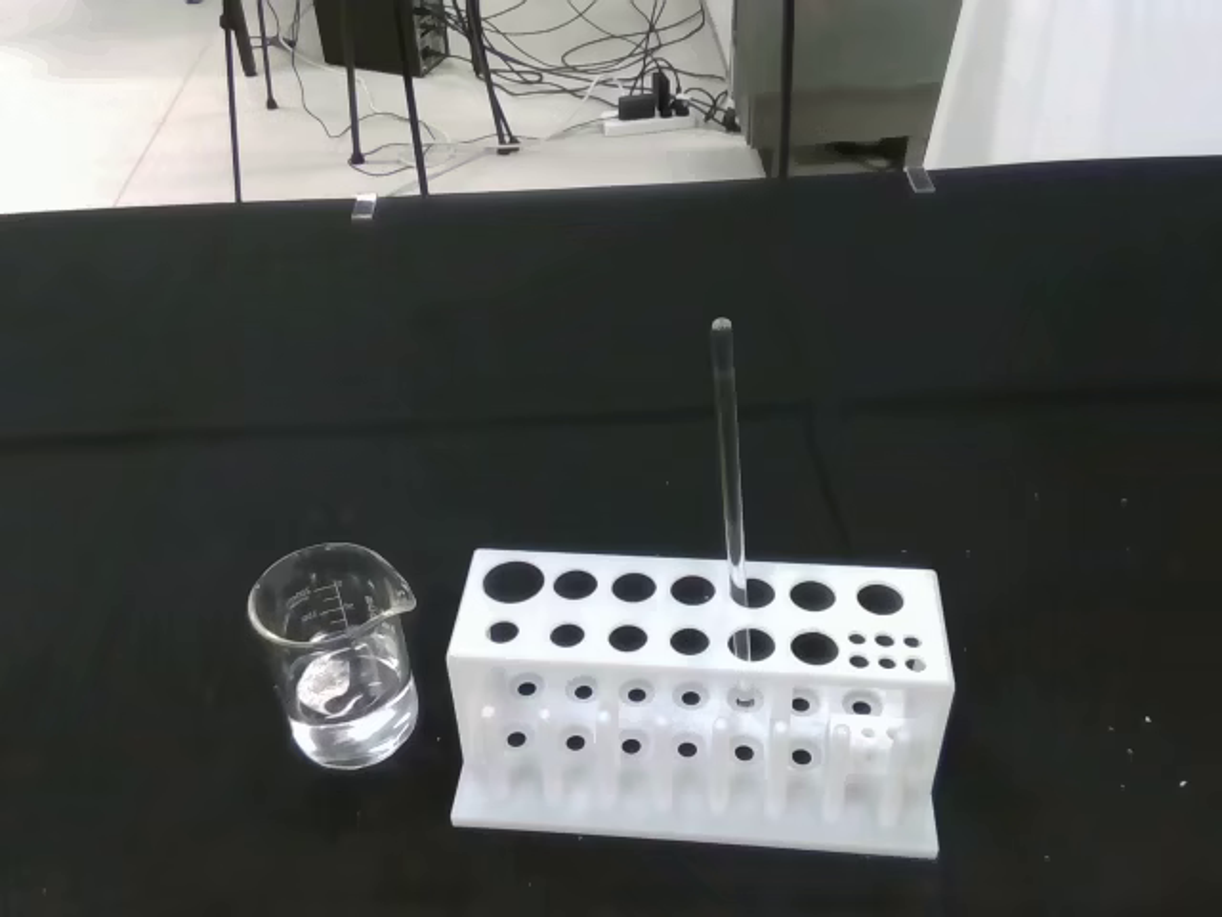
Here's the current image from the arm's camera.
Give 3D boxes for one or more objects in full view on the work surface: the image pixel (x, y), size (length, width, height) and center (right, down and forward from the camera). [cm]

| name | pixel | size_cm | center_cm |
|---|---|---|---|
| white test tube rack | [619, 696] | [22.4, 10.7, 9.0] | [4.2, 11.4, 56.3] |
| clear glass beaker | [329, 625] | [6.8, 6.7, 9.9] | [-13.3, 10.0, 58.0] |

